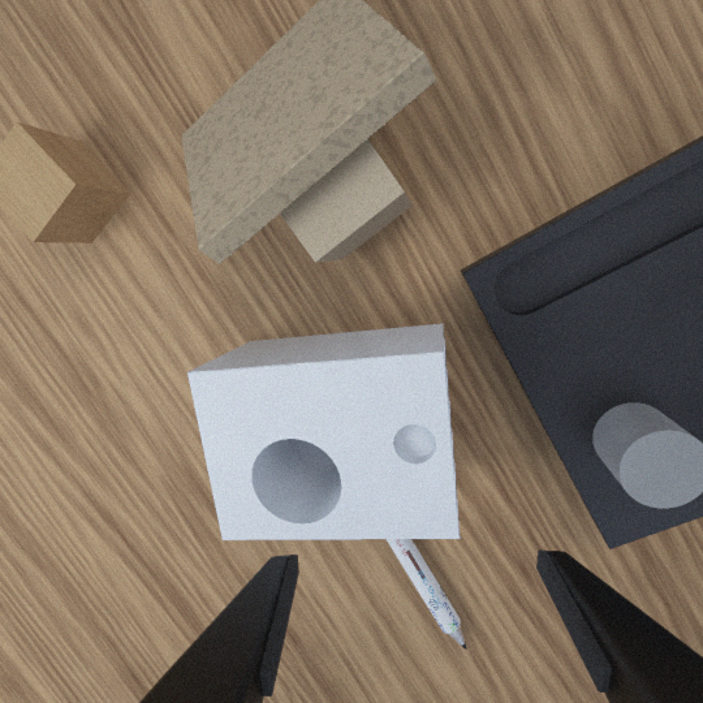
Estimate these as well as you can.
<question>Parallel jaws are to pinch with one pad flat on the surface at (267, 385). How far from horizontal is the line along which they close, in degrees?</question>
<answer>90°</answer>
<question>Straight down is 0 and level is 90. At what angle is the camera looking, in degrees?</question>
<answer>17°</answer>
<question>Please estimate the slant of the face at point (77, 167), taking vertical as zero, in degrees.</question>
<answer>0°</answer>
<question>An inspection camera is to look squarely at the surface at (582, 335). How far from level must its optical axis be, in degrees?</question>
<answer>90°</answer>
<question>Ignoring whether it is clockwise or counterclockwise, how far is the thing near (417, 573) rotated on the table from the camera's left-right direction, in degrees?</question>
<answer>59°</answer>
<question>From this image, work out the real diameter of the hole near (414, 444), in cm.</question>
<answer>1.7 cm</answer>
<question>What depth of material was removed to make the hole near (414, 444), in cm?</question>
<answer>0.6 cm</answer>
